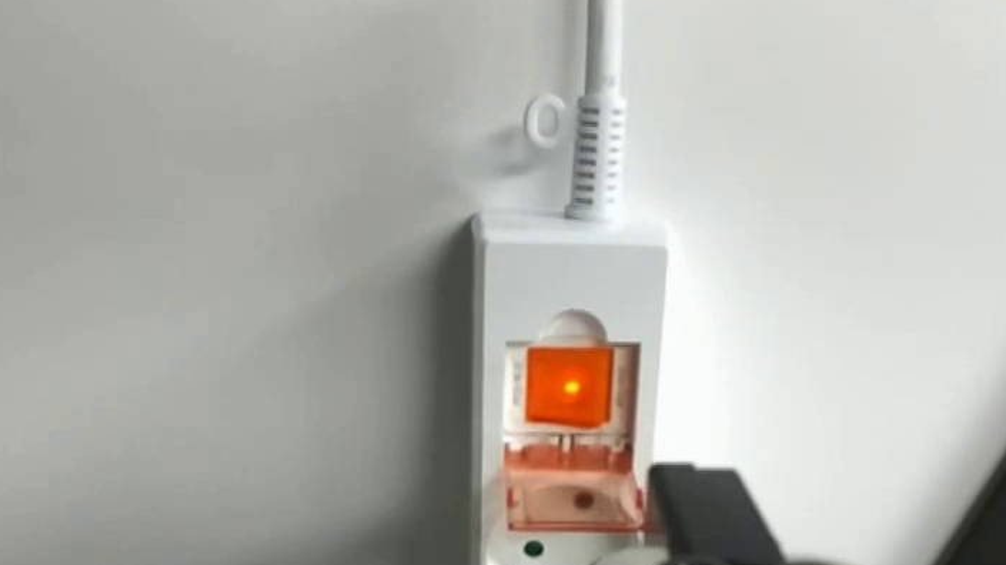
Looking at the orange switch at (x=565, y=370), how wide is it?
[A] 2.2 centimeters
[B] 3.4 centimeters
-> [A] 2.2 centimeters
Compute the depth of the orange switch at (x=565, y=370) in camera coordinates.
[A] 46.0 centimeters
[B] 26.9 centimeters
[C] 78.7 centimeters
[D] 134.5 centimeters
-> [B] 26.9 centimeters
